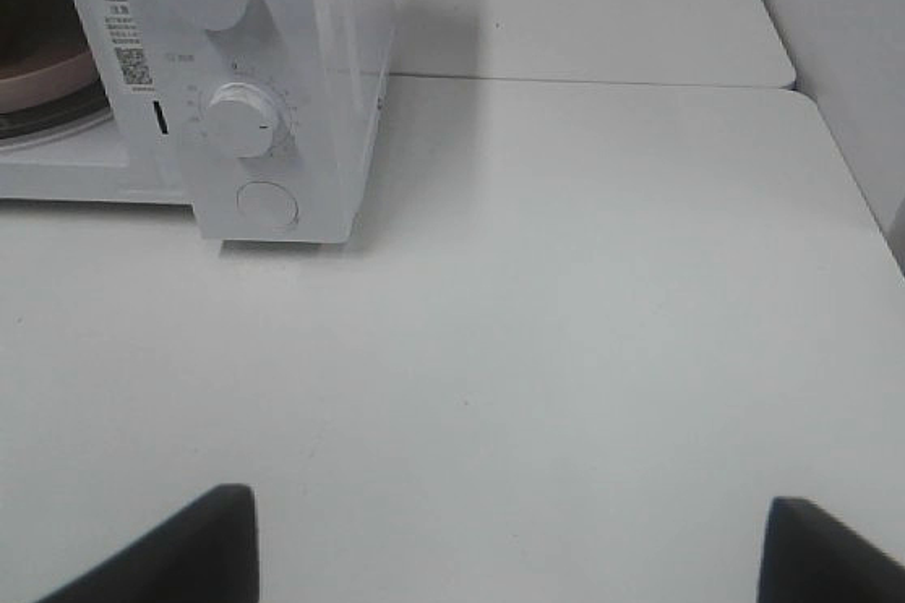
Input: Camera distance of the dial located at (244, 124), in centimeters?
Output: 43.7
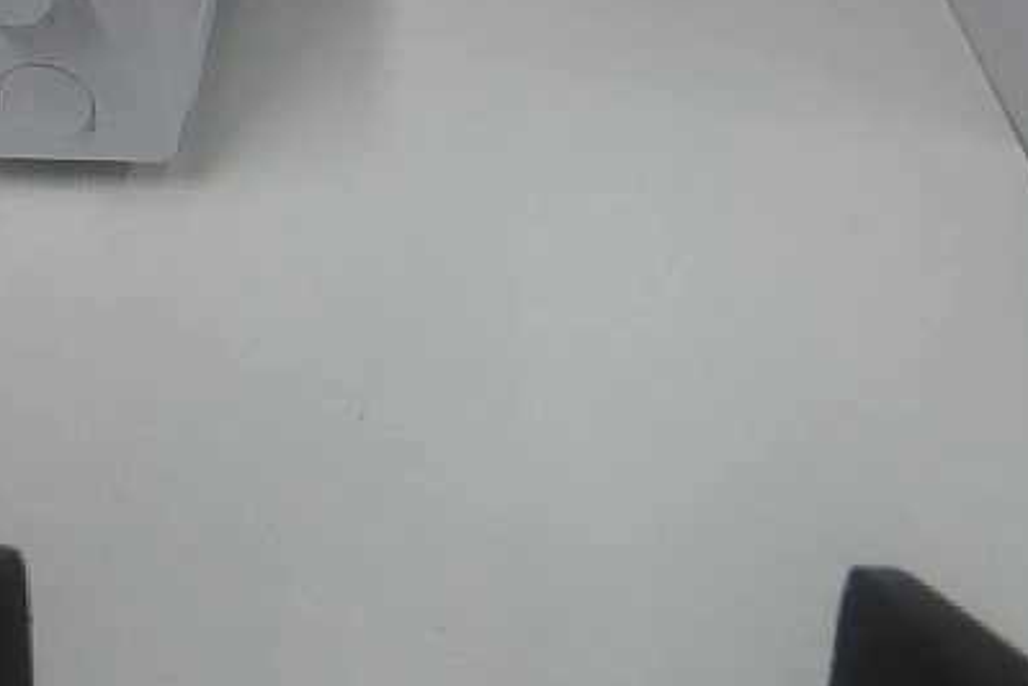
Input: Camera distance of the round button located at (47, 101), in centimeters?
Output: 49.4
